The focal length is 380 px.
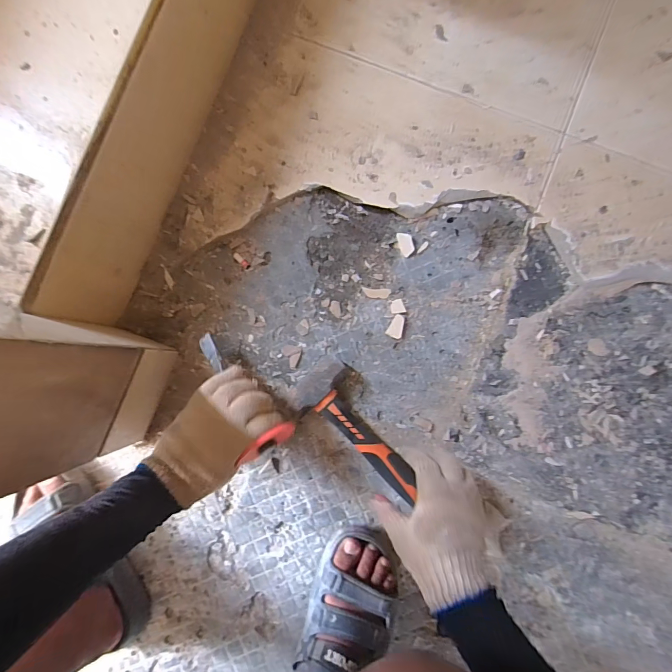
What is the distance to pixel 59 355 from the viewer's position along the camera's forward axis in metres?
0.298

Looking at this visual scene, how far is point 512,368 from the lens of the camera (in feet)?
1.811

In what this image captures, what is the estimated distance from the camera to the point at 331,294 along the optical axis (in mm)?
559

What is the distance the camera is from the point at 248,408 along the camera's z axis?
16.51 inches

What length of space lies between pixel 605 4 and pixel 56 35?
0.727 meters

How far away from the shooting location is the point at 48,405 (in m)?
0.306

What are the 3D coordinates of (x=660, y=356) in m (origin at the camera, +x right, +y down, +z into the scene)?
(0.462, 0.032, 0.561)

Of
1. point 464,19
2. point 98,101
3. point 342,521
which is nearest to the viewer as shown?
point 98,101

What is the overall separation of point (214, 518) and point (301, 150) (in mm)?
543

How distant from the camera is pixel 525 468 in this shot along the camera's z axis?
0.541 metres

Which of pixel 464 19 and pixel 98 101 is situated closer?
pixel 98 101

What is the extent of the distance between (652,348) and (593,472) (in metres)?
0.199

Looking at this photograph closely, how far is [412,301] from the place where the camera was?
0.559 metres

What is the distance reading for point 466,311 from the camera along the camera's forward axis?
559 mm

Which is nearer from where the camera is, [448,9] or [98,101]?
[98,101]

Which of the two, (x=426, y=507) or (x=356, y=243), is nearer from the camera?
(x=426, y=507)

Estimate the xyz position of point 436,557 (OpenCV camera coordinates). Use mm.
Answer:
(102, 229, 393)

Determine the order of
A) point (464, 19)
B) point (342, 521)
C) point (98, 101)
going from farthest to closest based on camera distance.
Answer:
point (464, 19)
point (342, 521)
point (98, 101)

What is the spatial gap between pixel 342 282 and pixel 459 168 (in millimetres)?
236

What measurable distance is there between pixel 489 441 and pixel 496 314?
18.1 cm

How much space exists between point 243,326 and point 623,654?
0.697 metres

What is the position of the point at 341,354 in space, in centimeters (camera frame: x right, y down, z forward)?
(0.8, 2.8, 55.0)

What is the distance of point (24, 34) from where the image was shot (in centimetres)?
38.9
